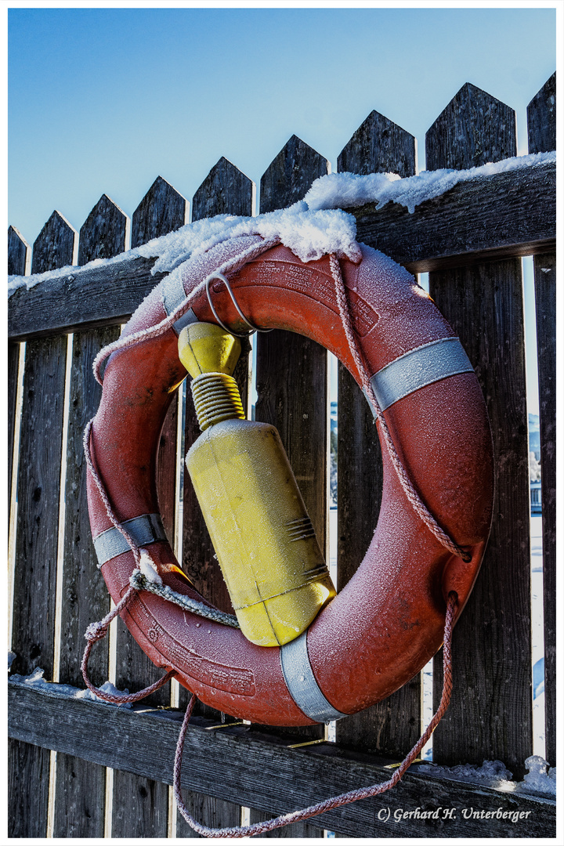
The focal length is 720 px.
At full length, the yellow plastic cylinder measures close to 499 mm.
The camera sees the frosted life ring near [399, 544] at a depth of 1004 mm.
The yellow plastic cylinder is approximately 148 mm in width.
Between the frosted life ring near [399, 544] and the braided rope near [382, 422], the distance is 173 mm.
